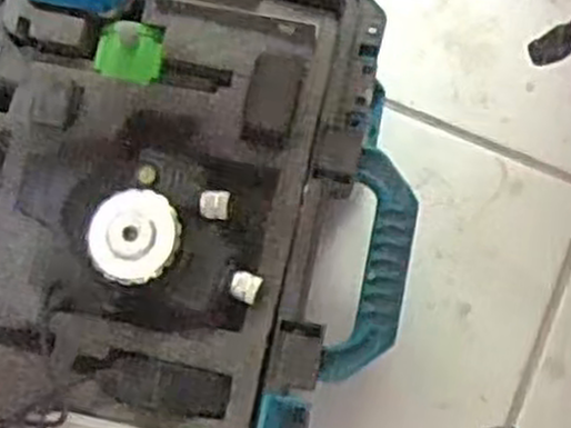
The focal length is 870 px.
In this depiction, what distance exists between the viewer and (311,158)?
1.653 ft

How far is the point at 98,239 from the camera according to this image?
0.463m

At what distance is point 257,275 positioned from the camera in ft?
1.605

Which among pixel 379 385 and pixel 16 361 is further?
pixel 379 385

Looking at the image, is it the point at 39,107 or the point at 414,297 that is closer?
the point at 39,107

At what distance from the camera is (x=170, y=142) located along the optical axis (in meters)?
0.514

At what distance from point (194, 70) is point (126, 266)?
13.4 centimetres

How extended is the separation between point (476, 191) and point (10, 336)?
1.007 feet

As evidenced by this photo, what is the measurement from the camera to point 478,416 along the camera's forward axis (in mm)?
546

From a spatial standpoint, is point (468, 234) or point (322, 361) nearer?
point (322, 361)

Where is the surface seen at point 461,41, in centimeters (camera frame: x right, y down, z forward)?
(12.1, -11.9, 60.1)

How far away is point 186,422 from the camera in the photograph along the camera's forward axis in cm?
47.8

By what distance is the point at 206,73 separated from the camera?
1.730 feet

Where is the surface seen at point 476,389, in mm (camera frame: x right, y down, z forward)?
(119, 109, 552)

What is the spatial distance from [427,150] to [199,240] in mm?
181

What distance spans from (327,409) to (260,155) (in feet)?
0.539

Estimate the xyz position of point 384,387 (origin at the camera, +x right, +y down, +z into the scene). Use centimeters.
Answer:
(6.2, 10.8, 54.9)

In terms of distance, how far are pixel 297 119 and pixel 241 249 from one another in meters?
0.083

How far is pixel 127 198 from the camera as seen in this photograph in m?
0.471

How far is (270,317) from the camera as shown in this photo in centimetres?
48.6
